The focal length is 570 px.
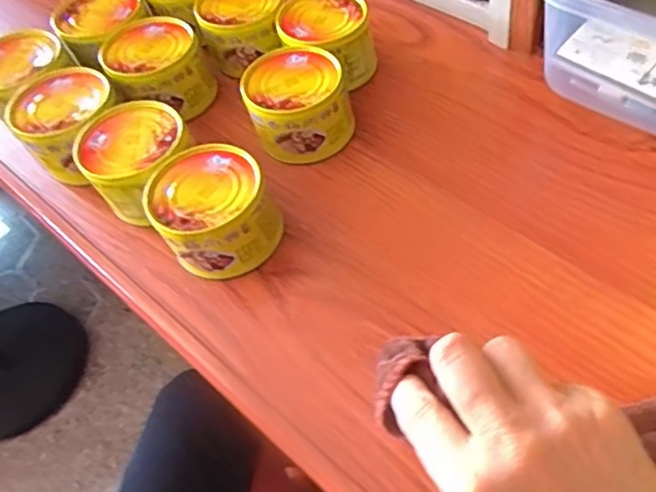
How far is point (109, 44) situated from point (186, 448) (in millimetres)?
391

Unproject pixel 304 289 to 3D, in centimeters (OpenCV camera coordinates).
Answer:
(-1.3, 2.7, 36.4)

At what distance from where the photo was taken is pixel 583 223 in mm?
356

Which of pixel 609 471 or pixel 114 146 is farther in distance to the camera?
pixel 114 146

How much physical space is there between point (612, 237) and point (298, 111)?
0.222 metres

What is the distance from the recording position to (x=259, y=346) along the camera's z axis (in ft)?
1.152

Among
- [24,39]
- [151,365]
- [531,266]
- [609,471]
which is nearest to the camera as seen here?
[609,471]

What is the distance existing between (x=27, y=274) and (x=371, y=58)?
5.287ft

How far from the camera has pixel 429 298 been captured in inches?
13.48

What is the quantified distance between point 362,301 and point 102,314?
130.0 cm

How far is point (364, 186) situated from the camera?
40.1 centimetres

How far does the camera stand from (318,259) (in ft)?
1.224

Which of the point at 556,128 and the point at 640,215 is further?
the point at 556,128

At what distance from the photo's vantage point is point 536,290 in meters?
0.334

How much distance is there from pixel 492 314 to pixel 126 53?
1.142 ft

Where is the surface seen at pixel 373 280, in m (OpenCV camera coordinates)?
(0.030, 0.021, 0.356)

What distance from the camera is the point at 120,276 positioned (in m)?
0.415

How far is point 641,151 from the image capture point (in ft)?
1.223

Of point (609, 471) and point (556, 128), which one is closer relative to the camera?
point (609, 471)

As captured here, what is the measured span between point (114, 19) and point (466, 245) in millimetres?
363

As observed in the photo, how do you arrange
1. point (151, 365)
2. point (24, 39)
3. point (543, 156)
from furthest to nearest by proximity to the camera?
point (151, 365), point (24, 39), point (543, 156)

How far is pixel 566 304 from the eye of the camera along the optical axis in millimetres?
325

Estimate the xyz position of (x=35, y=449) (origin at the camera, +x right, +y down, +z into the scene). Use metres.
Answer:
(-0.627, 0.442, 1.355)
